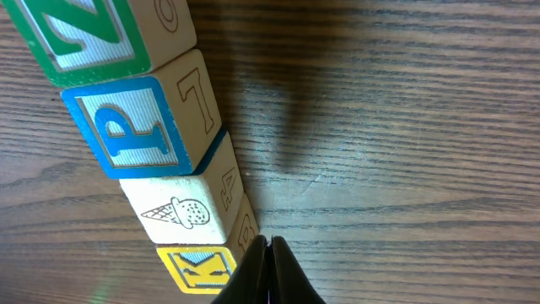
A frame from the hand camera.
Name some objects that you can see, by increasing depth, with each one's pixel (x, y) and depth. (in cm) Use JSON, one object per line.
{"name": "wooden alphabet block", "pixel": [74, 42], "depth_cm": 6.3}
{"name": "wooden alphabet block", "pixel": [162, 122], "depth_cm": 7.2}
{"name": "wooden alphabet block", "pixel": [201, 207], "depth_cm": 8.8}
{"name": "wooden alphabet block", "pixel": [196, 269], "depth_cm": 10.7}

